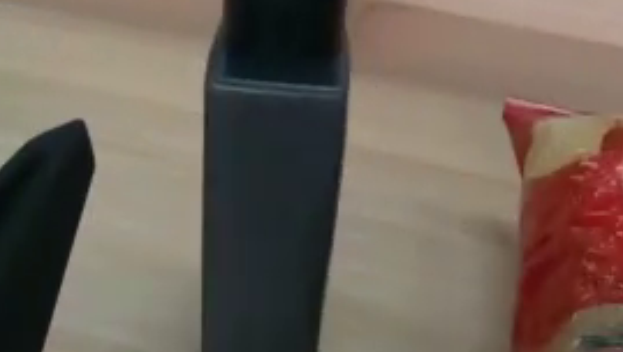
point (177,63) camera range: 0.425 meters.
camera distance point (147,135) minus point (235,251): 0.162 meters.
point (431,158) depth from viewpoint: 0.352 meters.
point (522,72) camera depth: 0.444 meters.
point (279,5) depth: 0.172 meters.
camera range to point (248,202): 0.181 meters.
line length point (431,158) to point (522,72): 0.127 meters.
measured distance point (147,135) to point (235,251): 0.176 meters.
